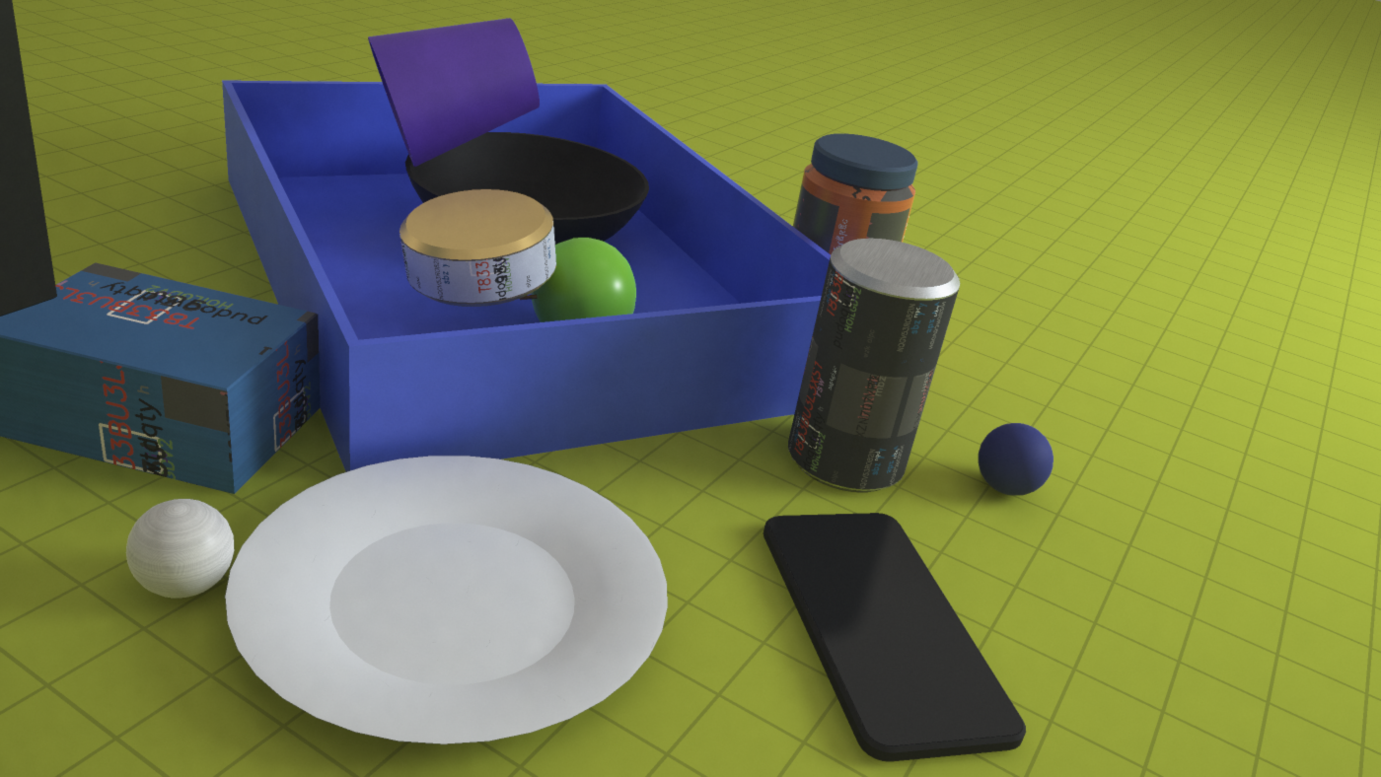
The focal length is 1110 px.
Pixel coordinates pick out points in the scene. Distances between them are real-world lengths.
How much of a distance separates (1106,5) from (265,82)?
6.328ft

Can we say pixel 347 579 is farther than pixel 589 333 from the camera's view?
No

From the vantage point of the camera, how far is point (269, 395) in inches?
20.78

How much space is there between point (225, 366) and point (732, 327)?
0.831ft

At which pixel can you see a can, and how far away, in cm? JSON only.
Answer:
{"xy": [478, 247], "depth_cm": 59.1}

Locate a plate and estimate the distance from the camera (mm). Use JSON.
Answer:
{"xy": [446, 600], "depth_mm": 471}

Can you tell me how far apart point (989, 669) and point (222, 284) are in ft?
1.657

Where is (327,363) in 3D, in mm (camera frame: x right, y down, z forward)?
(-181, -13, 555)

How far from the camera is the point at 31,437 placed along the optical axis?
0.523m

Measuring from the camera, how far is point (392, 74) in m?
0.705

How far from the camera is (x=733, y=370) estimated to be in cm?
61.5

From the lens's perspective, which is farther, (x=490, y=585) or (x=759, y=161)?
(x=759, y=161)

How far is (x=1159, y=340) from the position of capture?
0.828 m

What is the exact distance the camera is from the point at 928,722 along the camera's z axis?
445 millimetres

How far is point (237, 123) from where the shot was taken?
749mm

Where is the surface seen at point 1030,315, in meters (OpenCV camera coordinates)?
(0.255, -0.055, 0.834)

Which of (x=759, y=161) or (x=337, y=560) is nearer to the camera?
(x=337, y=560)

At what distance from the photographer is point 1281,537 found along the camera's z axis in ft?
2.025

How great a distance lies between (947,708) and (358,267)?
475mm
